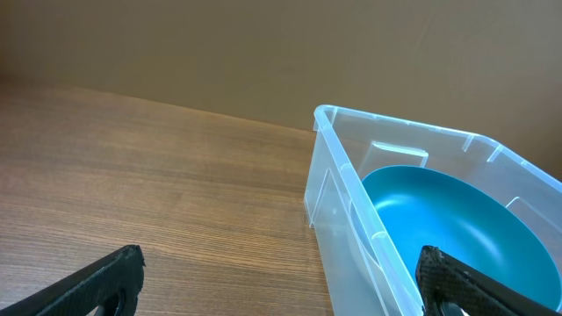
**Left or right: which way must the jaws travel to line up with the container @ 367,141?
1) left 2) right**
2)

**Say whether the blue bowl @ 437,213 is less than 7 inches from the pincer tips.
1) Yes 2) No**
2)

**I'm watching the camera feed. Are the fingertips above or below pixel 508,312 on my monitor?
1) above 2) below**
1)

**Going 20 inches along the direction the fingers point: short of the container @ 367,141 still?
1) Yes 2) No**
2)

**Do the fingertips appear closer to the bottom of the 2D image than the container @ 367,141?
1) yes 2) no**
1)

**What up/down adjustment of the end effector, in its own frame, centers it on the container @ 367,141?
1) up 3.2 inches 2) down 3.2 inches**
2)

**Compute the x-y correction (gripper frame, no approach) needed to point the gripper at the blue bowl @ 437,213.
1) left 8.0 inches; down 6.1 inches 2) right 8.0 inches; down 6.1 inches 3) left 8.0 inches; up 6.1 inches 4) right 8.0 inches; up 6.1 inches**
2)

